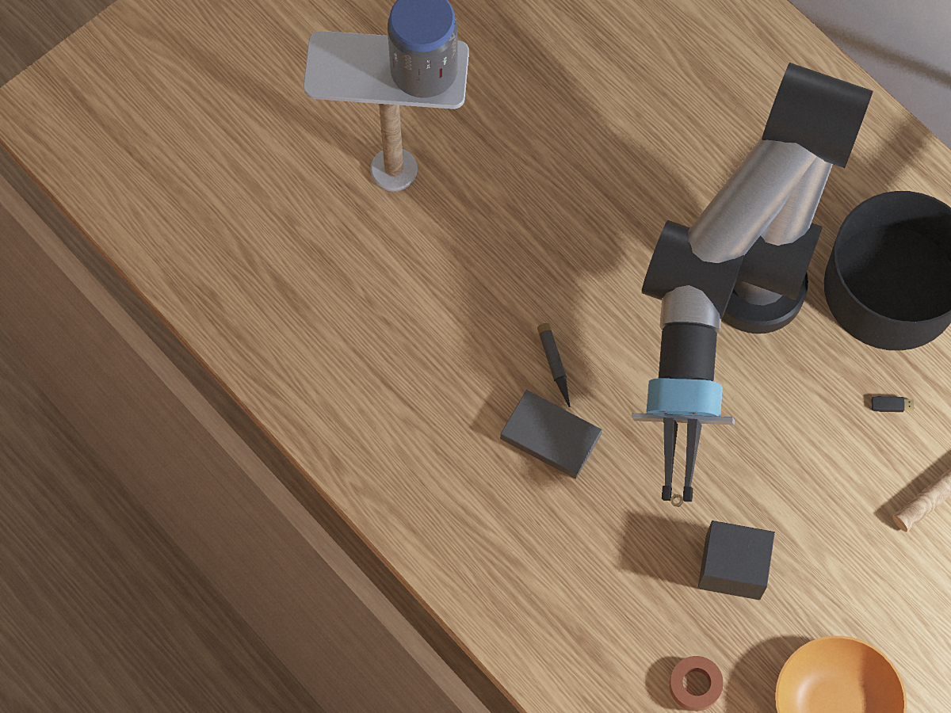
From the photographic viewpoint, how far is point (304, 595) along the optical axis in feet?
7.95

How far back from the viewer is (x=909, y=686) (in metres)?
2.40

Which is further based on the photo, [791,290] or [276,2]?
[276,2]

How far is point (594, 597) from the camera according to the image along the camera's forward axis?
2.44 metres

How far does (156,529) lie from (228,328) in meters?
0.90

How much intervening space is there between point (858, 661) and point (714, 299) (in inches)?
17.38

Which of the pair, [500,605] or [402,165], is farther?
[402,165]

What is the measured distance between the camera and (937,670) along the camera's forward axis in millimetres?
2408

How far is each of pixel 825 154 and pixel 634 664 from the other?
61.3 centimetres

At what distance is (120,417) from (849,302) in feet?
3.08

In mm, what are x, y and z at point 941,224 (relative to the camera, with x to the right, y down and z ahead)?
(560, -158, 2543)

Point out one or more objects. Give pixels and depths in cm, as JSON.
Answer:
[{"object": "plug", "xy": [891, 404], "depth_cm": 250.9}]

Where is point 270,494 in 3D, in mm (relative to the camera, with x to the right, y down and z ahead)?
(-203, 137, 2103)

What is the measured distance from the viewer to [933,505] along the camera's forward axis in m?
2.45

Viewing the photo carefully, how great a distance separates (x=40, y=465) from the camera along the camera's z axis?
3.40m

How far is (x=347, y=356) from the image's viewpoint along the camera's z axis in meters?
2.54

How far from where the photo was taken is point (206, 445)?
2213 millimetres

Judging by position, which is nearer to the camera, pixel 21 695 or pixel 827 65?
pixel 827 65
